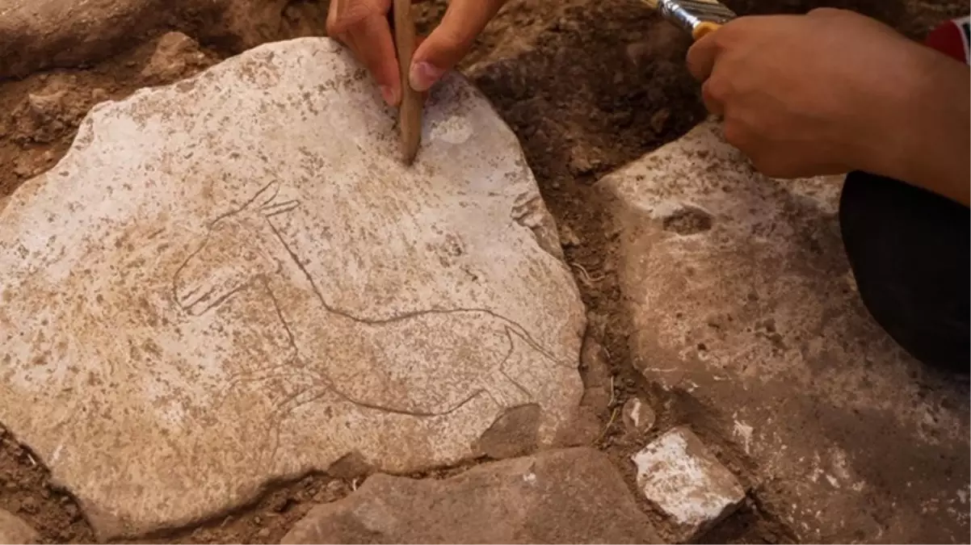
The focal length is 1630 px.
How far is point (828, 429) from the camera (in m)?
0.738
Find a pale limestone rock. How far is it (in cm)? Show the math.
Location: (687, 482)
Endpoints: (649, 444), (722, 517)
Span in the image = √((722 − 649)² + (517 − 444)²) = 103 px
True span ≈ 4.7 cm
Distance from the camera = focal length × true span ÷ span in the image = 1630 × 4.7 ÷ 103 = 74.4 cm
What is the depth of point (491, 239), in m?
0.772
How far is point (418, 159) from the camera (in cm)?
78.2
